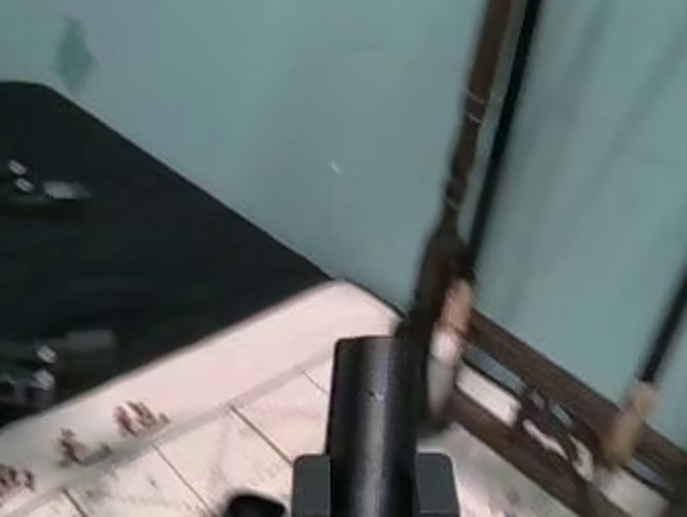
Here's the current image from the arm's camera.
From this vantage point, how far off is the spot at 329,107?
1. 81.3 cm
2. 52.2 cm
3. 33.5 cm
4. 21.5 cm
2
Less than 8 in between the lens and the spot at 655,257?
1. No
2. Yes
1
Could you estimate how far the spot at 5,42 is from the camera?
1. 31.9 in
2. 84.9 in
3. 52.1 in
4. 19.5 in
1
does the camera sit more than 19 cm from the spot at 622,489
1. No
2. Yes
2
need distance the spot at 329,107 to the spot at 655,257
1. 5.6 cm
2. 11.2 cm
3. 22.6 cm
3
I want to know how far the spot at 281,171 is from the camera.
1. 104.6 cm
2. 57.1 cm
2
